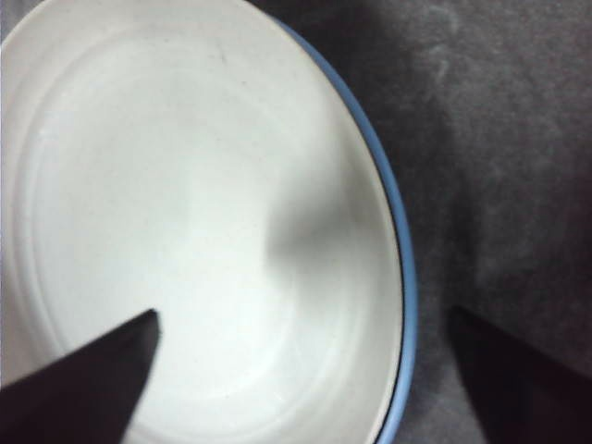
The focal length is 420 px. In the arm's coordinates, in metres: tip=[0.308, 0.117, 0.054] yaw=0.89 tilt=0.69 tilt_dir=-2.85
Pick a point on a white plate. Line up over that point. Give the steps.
White plate: at (190, 175)
Going straight down, the gripper lands at: (337, 309)
Error right in the image ≈ -0.065 m
Error up in the image ≈ 0.047 m
Image right, in the arm's axes = (cos(yaw), sin(yaw)) = (cos(0.89), sin(0.89)) = (0.629, 0.777)
Image up, in the arm's axes = (-sin(yaw), cos(yaw)) = (-0.777, 0.629)
Move = error right · image right + error up · image up = -0.065 · (0.629, 0.777) + 0.047 · (-0.777, 0.629) = (-0.077, -0.021) m
Target = tip + move = (0.308, 0.117) + (-0.077, -0.021) = (0.231, 0.096) m
Distance to move = √((-0.077)² + (-0.021)²) = 0.080 m
Already lined up (within 0.02 m)? 0.080 ≥ 0.02, so no
